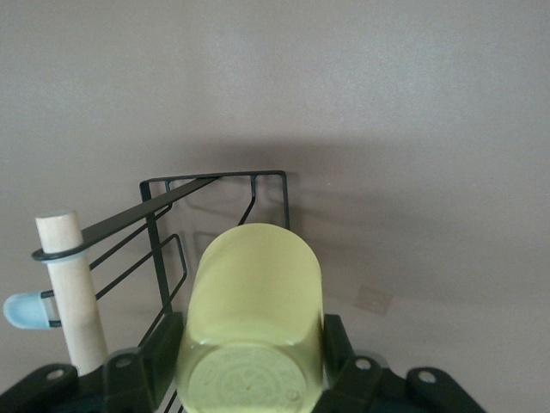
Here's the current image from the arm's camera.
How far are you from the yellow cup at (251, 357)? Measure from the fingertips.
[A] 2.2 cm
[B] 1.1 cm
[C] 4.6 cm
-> [C]
